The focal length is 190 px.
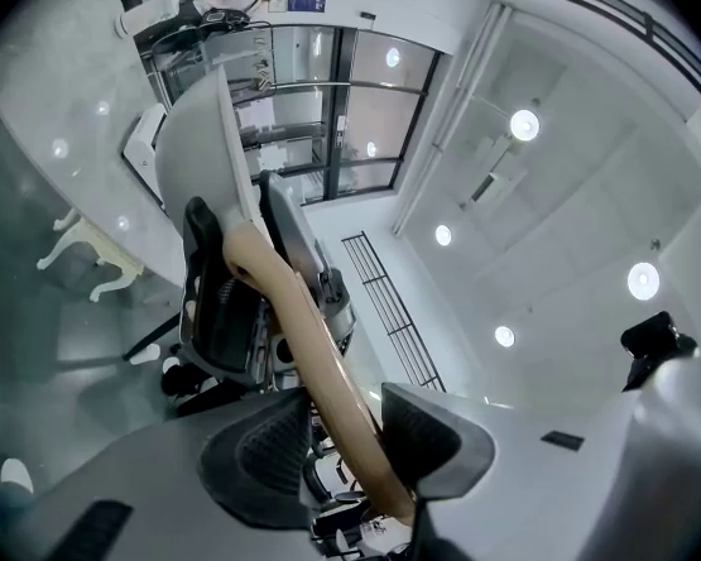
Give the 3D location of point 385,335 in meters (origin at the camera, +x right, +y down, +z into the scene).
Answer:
(0.776, 1.198, 4.023)

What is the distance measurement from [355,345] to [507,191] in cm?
409.5

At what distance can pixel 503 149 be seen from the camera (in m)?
2.295

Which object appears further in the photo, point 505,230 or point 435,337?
point 435,337

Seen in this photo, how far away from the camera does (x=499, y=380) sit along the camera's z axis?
356.6 centimetres

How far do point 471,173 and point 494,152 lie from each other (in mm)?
629

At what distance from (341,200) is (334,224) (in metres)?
0.613

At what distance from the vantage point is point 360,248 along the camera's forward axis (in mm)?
4860

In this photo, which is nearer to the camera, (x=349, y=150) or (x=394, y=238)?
(x=349, y=150)

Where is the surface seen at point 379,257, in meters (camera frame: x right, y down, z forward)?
(0.740, -0.601, 4.834)

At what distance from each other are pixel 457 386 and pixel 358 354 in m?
2.497

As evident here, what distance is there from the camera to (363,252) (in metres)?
4.829

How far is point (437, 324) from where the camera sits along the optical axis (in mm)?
4277

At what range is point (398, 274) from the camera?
15.394 ft

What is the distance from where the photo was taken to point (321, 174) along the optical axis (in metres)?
3.421

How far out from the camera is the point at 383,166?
3.830 meters
